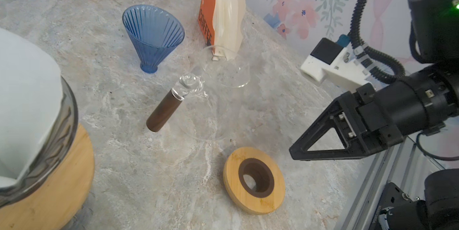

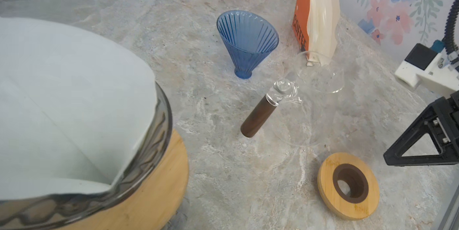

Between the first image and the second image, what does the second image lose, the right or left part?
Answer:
right
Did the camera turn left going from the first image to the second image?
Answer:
yes
